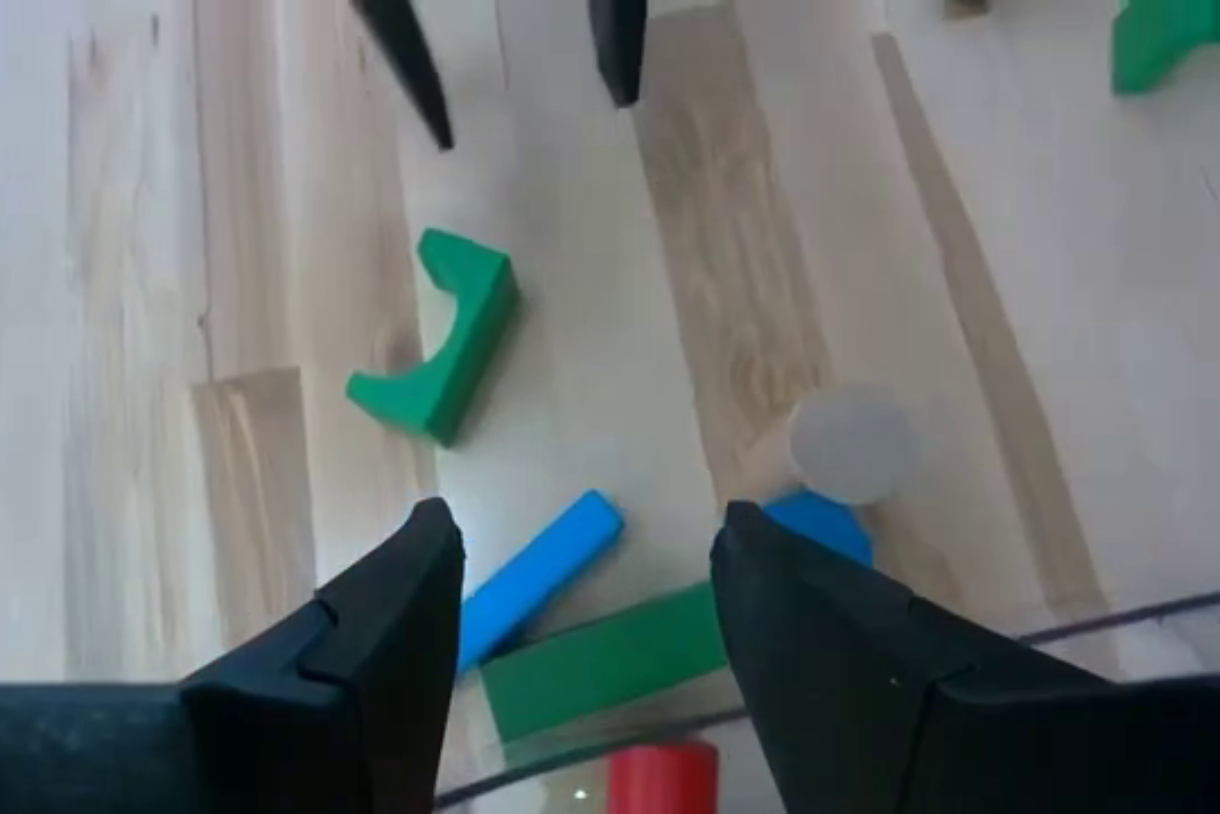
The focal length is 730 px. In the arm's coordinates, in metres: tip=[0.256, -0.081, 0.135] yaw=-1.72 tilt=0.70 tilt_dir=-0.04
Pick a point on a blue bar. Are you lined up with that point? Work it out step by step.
Blue bar: pixel (534, 575)
Where the gripper would land, going straight down: (592, 613)
Offset right in the image ≈ -0.015 m
Offset up in the image ≈ 0.009 m
Image right, in the arm's axes = (cos(yaw), sin(yaw)) = (cos(-1.72), sin(-1.72)) = (-0.149, -0.989)
Image up, in the arm's axes = (-sin(yaw), cos(yaw)) = (0.989, -0.149)
Move = offset right · image right + offset up · image up = -0.015 · (-0.149, -0.989) + 0.009 · (0.989, -0.149) = (0.011, 0.013) m
New position = tip + move = (0.256, -0.081) + (0.011, 0.013) = (0.267, -0.068) m
Length of the move = √(0.011² + 0.013²) = 0.017 m
Lined up (within 0.02 m)? 0.017 < 0.02, so yes
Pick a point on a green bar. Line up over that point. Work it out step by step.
Green bar: pixel (604, 663)
Where the gripper would land, going straight down: (592, 613)
Offset right in the image ≈ 0.003 m
Offset up in the image ≈ -0.016 m
Image right, in the arm's axes = (cos(yaw), sin(yaw)) = (cos(-1.72), sin(-1.72)) = (-0.149, -0.989)
Image up, in the arm's axes = (-sin(yaw), cos(yaw)) = (0.989, -0.149)
Move = offset right · image right + offset up · image up = 0.003 · (-0.149, -0.989) + (-0.016) · (0.989, -0.149) = (-0.016, -0.001) m
New position = tip + move = (0.256, -0.081) + (-0.016, -0.001) = (0.240, -0.082) m
Length of the move = √((-0.016)² + (-0.001)²) = 0.016 m
Lined up already (within 0.02 m)? 0.016 < 0.02, so yes
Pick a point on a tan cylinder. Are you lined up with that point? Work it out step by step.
Tan cylinder: pixel (850, 442)
Where the gripper would land, going straight down: (592, 613)
Offset right in the image ≈ 0.063 m
Offset up in the image ≈ 0.033 m
Image right, in the arm's axes = (cos(yaw), sin(yaw)) = (cos(-1.72), sin(-1.72)) = (-0.149, -0.989)
Image up, in the arm's axes = (-sin(yaw), cos(yaw)) = (0.989, -0.149)
Move = offset right · image right + offset up · image up = 0.063 · (-0.149, -0.989) + 0.033 · (0.989, -0.149) = (0.023, -0.067) m
New position = tip + move = (0.256, -0.081) + (0.023, -0.067) = (0.279, -0.148) m
Length of the move = √(0.023² + (-0.067)²) = 0.071 m
Lined up (within 0.02 m)? 0.071 ≥ 0.02, so no
